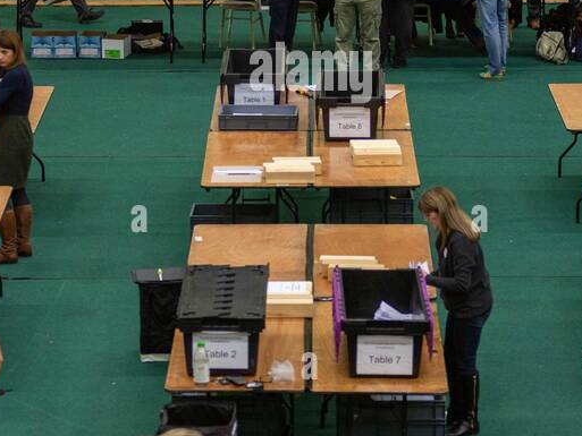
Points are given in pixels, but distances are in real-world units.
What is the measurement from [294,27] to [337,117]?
231 inches

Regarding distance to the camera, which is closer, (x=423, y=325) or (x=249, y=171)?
(x=423, y=325)

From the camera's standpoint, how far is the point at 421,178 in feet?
47.8

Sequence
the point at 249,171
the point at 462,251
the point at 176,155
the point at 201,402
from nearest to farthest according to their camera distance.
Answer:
the point at 201,402 < the point at 462,251 < the point at 249,171 < the point at 176,155

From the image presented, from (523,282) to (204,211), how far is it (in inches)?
86.9

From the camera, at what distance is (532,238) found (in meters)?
13.1

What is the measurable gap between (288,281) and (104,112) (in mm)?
7255

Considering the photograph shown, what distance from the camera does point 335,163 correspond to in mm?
12276

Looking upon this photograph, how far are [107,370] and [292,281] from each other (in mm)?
1526

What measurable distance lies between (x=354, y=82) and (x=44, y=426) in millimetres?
4106

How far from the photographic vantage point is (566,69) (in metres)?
18.5

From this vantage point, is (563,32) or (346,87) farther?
(563,32)

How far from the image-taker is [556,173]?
48.0 feet

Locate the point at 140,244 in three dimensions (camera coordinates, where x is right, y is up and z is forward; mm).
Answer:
(-1085, -187, 13055)

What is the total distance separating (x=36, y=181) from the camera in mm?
14613

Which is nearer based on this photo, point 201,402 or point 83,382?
point 201,402

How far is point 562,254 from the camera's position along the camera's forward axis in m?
12.8

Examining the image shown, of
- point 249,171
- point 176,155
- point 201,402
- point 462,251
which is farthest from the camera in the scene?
point 176,155

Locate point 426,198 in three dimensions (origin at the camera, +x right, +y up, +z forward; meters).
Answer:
(0.70, 0.10, 9.32)

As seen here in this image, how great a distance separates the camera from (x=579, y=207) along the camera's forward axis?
13.7 m

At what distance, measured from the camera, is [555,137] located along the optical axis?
15.7m

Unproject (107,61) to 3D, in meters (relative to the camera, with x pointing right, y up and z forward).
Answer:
(-1.94, 1.65, 19.07)

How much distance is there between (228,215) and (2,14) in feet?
31.8
